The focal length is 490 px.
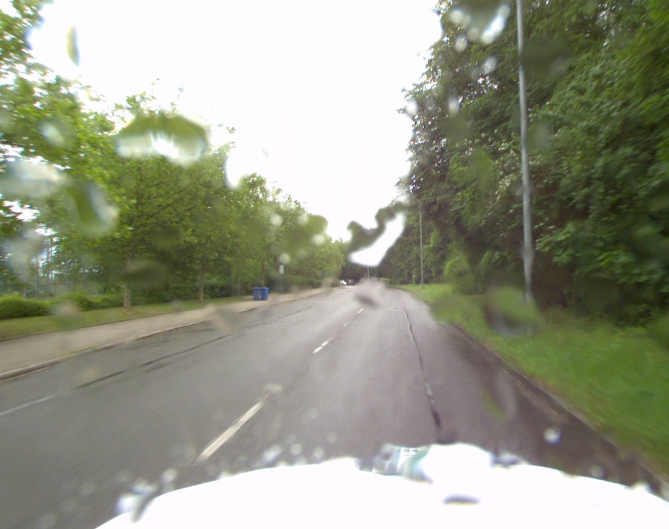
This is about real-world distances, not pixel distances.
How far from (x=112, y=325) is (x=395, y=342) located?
42.0ft

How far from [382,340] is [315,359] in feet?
10.1

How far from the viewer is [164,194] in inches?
1084

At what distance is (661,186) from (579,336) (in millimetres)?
2787

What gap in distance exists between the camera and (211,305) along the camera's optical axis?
32.7 m

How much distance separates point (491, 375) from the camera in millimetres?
7152

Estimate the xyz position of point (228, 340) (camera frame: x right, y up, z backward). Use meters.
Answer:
(-2.61, -1.95, -12.93)

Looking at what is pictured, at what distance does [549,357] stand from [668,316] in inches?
123

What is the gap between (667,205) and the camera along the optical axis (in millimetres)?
8490

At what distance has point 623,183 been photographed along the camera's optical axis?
8.38m

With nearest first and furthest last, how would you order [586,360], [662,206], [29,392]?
[586,360], [29,392], [662,206]

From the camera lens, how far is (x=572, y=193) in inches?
388

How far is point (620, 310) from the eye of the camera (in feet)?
31.3

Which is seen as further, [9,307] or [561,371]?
[9,307]

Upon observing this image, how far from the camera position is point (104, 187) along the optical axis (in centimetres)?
1425

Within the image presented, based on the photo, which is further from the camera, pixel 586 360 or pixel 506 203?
pixel 506 203

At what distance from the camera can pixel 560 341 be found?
7.93m

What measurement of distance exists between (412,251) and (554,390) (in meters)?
70.7

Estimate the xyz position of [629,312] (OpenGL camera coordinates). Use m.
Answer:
(6.15, -0.99, -9.43)

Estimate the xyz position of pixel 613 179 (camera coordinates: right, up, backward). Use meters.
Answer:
(5.36, 1.60, -8.76)

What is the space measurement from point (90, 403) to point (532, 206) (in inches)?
359

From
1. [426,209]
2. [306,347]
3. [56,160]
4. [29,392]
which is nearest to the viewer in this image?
[29,392]

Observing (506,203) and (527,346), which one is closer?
(527,346)
